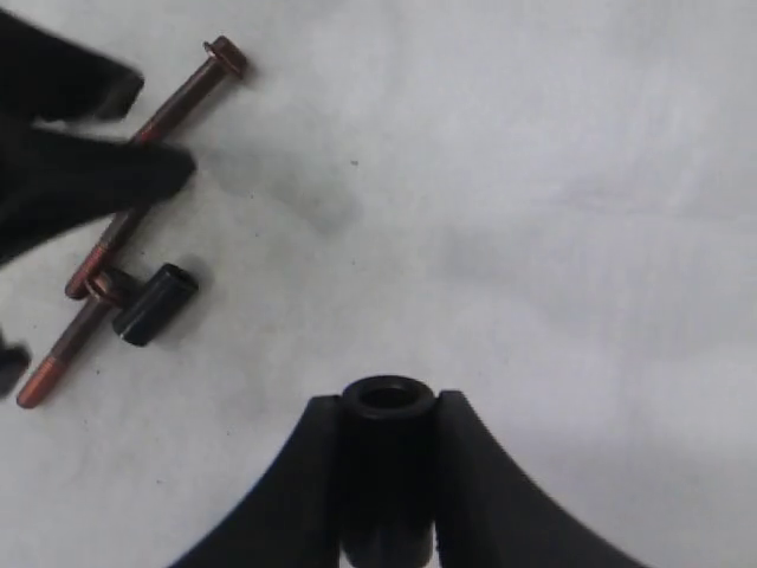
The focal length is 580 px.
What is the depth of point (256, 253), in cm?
25.1
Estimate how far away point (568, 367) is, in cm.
23.3
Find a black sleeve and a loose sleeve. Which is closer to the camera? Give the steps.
Black sleeve: at (389, 475), depth ≈ 10.7 cm
Loose sleeve: at (155, 303), depth ≈ 24.3 cm
Depths: 10.7 < 24.3
Closer: black sleeve
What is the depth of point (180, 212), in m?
0.26
